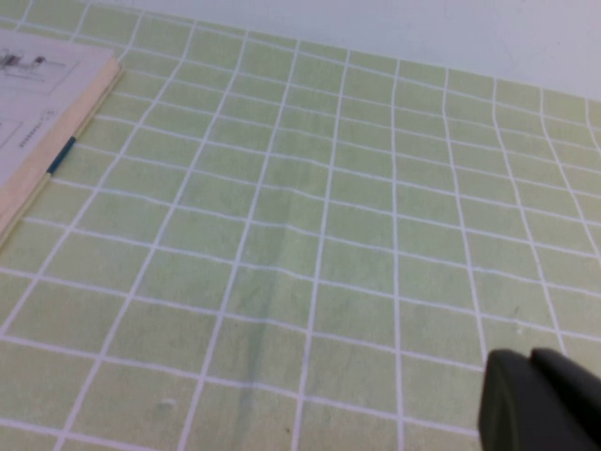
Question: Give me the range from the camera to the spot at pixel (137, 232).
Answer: It's roughly 32.7 cm from the lens.

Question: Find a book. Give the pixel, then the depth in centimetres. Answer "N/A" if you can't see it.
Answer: (38, 123), 35.9 cm

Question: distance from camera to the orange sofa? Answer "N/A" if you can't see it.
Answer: N/A

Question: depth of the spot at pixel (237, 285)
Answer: Depth: 31.0 cm.

